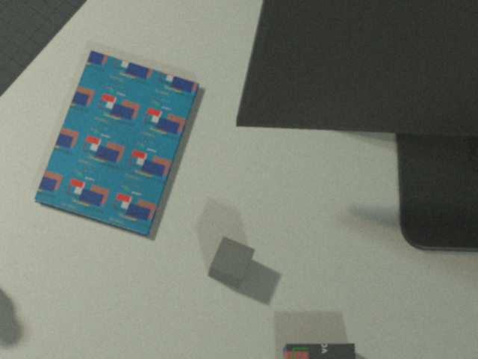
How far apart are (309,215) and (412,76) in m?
0.27

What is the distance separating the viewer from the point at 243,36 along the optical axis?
1.30 metres

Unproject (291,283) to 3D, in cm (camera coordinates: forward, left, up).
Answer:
(120.9, -5.6, -11.0)

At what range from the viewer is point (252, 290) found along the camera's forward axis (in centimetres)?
120.2

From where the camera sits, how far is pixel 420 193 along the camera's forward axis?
4.091 feet

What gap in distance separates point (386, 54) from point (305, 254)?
318mm

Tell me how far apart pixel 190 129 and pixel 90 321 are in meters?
0.24

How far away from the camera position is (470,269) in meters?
1.23

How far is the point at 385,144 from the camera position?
1.27m

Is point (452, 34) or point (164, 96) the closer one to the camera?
point (452, 34)

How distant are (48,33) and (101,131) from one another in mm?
842

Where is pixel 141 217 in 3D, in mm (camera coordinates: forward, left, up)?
(1207, 103, -40)

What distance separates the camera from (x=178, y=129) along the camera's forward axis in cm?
124.6

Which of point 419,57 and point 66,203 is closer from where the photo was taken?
point 419,57

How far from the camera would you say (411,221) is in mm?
1235

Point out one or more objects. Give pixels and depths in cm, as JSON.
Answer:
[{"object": "block", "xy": [231, 262], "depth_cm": 117.3}]

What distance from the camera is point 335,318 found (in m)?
1.20
